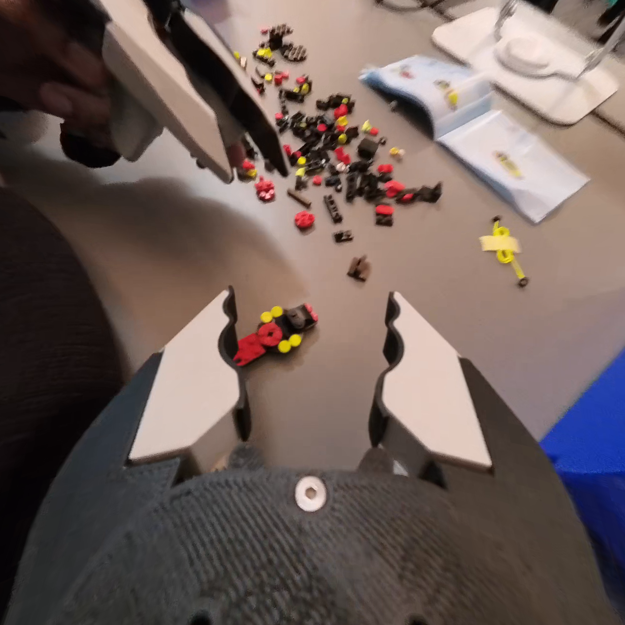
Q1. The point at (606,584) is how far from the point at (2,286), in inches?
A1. 14.5 inches.

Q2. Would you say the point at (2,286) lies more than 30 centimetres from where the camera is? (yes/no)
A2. No.

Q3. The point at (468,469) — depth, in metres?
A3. 0.058 metres.

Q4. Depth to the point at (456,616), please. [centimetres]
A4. 3.7 centimetres.

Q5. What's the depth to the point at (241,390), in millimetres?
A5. 76 millimetres.

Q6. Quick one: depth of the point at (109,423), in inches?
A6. 2.6 inches.

